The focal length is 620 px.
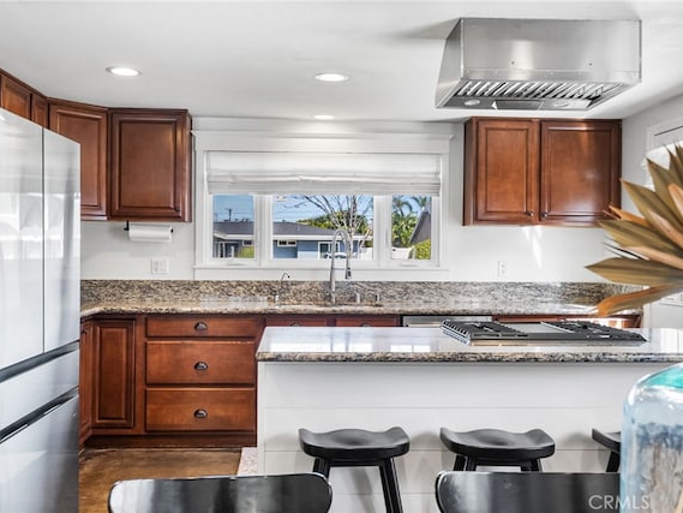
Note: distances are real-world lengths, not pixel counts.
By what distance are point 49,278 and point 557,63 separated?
2.12 metres

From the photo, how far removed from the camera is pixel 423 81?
3.31 metres

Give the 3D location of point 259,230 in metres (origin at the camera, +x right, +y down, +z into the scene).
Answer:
(-0.60, -0.19, 4.51)

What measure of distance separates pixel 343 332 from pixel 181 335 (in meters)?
1.57

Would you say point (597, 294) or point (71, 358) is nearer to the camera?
point (71, 358)

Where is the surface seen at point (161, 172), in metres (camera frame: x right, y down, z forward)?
(-1.18, -0.55, 4.05)

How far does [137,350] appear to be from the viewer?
12.4 ft

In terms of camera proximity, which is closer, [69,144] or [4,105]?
[69,144]

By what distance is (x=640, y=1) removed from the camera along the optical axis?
2248mm

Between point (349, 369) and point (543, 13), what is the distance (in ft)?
5.01

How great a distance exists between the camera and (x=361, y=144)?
4.44 meters

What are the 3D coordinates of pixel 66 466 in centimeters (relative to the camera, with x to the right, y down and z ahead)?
(-115, 88, 257)

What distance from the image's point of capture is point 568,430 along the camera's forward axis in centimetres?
222

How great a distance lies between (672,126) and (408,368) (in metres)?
2.51

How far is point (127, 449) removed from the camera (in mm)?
3793

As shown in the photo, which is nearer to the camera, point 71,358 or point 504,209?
point 71,358

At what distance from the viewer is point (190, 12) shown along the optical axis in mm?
2381

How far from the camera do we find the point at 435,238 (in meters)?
4.59

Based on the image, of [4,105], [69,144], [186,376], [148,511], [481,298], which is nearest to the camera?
[148,511]

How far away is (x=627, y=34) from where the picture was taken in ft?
7.88

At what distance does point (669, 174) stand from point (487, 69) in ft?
5.65

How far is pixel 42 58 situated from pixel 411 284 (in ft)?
8.98

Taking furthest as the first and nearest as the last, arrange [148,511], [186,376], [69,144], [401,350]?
[186,376], [69,144], [401,350], [148,511]
